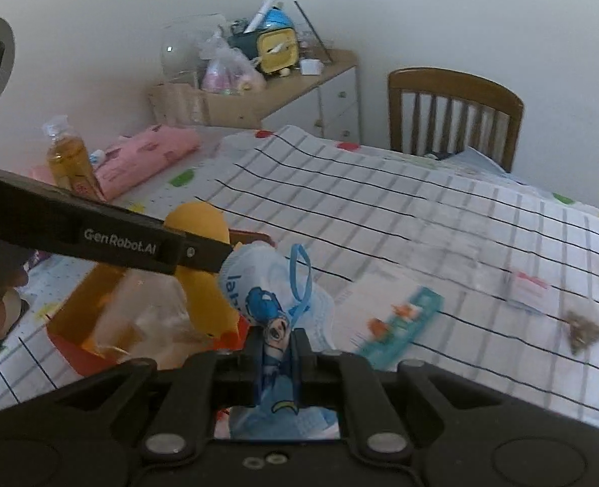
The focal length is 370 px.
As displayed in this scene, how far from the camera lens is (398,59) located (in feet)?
3.644

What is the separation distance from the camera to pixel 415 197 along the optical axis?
1.688 ft

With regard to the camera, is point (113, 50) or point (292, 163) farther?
point (113, 50)

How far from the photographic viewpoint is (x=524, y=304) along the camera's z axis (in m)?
0.342

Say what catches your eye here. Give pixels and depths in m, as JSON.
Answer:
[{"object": "box", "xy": [84, 308], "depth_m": 0.346}, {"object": "teal packet", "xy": [402, 317], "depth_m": 0.327}]

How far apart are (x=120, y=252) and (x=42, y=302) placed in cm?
39.3

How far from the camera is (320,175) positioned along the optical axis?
23.02 inches

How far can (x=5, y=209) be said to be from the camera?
4.18 inches

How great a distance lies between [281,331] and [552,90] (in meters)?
1.214

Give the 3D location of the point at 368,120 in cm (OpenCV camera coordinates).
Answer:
(25.5, -44.8, 130.1)

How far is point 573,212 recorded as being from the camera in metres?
0.453

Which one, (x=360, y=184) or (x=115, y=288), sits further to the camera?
(x=360, y=184)

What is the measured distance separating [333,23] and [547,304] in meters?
1.153

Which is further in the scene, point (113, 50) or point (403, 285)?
point (113, 50)

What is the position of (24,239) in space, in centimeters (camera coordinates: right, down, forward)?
(-10.1, -0.2, 11.2)

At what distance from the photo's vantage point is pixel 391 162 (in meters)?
0.600

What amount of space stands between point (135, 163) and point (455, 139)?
95.0 cm

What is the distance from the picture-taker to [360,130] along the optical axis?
52.52 inches
